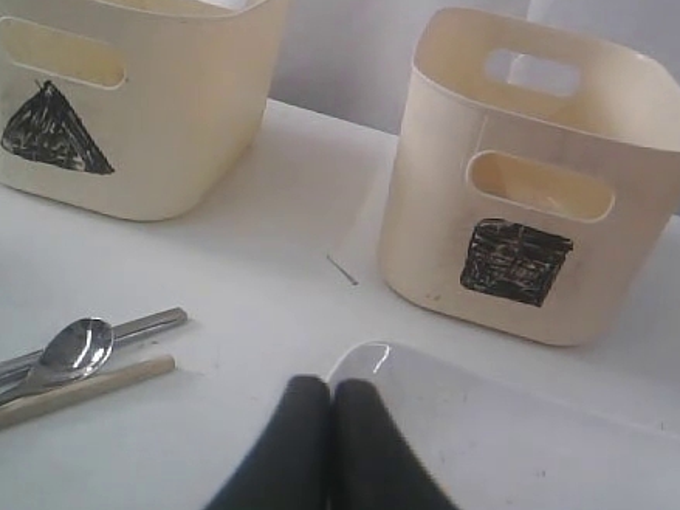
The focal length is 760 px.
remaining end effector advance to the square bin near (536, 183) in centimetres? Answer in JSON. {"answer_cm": 32.5}
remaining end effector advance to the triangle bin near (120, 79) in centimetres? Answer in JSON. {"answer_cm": 37.7}
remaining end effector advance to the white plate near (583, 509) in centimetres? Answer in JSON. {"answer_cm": 19.9}
